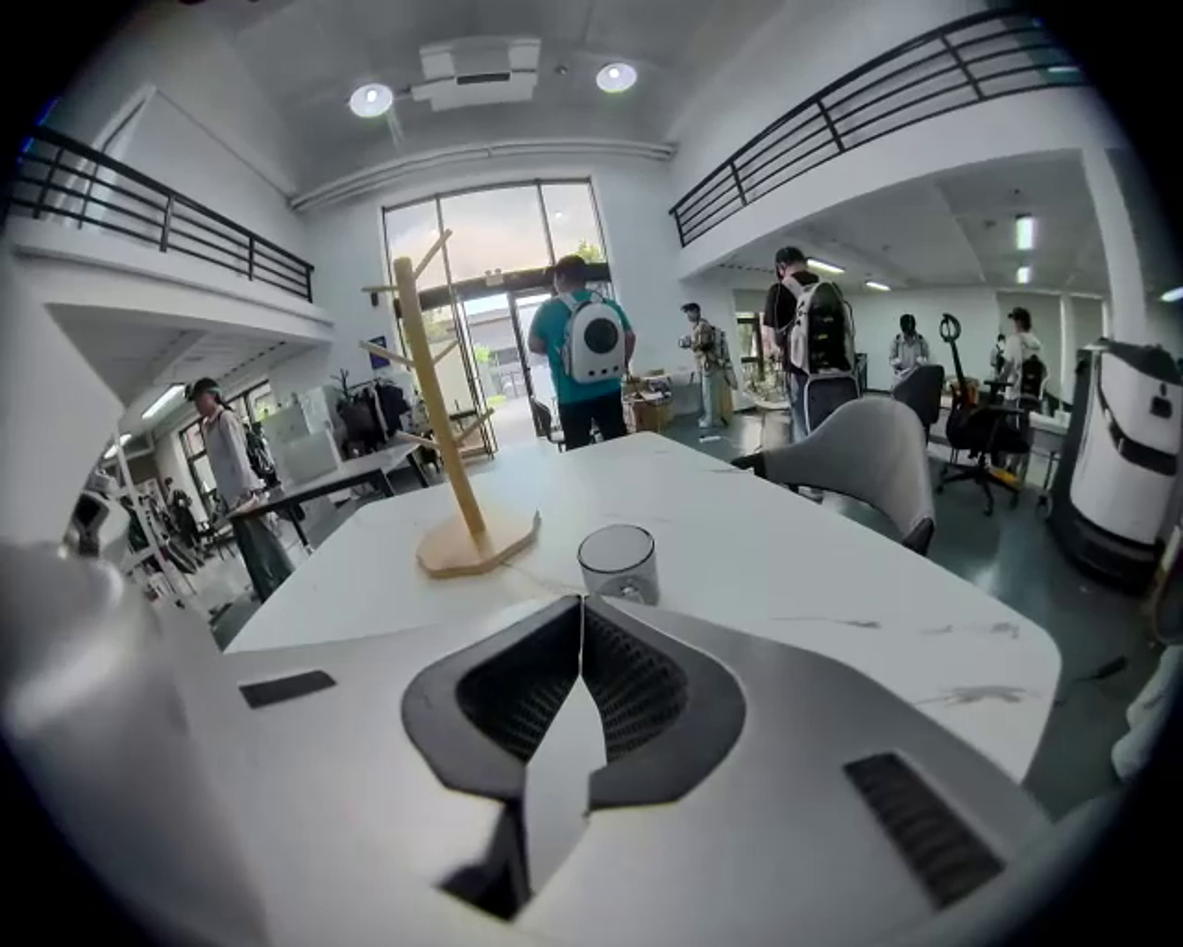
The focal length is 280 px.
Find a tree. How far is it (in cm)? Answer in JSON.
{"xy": [455, 444], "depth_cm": 29.8}
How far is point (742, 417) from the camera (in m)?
3.743
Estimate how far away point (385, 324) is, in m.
3.174
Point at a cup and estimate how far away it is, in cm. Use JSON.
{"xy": [616, 563], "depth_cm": 18.0}
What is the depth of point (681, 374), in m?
4.058
